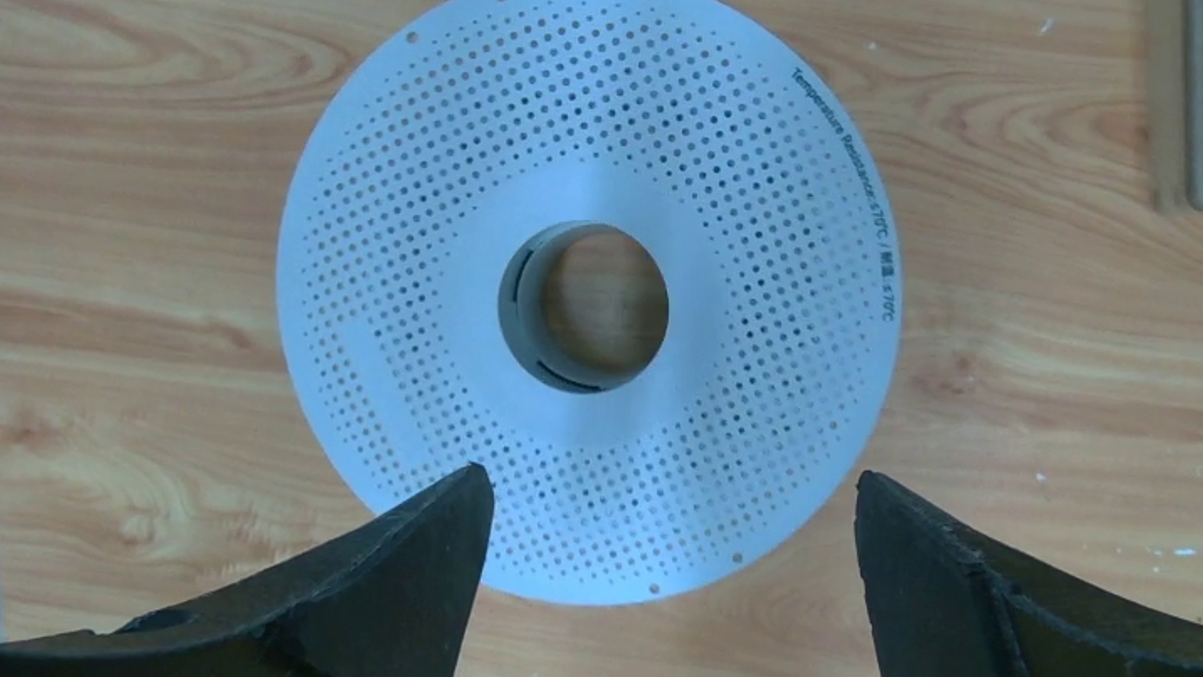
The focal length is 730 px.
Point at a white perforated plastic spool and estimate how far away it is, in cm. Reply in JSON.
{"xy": [577, 108], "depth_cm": 21.8}
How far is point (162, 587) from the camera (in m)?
0.324
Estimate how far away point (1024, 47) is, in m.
0.271
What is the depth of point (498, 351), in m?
0.233
